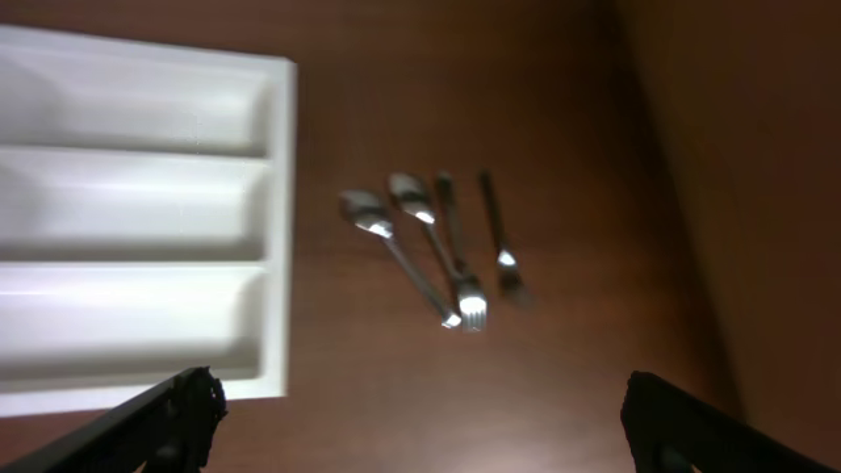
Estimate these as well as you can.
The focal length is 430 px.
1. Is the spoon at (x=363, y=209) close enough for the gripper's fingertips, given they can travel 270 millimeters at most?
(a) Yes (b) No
b
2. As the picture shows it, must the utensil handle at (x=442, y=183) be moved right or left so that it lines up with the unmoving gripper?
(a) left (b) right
a
